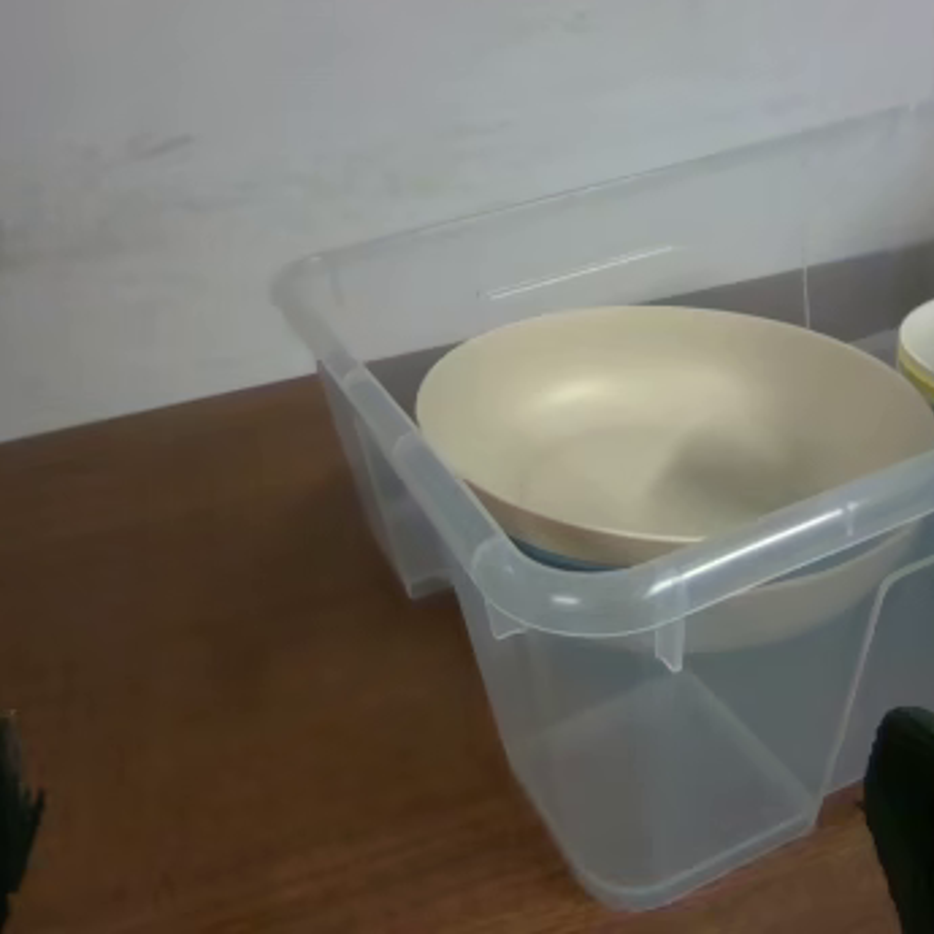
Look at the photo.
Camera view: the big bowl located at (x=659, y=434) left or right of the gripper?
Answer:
Right.
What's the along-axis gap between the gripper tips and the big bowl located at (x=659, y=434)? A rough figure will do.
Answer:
31 cm.
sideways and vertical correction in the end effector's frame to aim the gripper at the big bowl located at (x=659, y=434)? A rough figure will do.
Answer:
Right: 10 cm, then down: 11 cm.
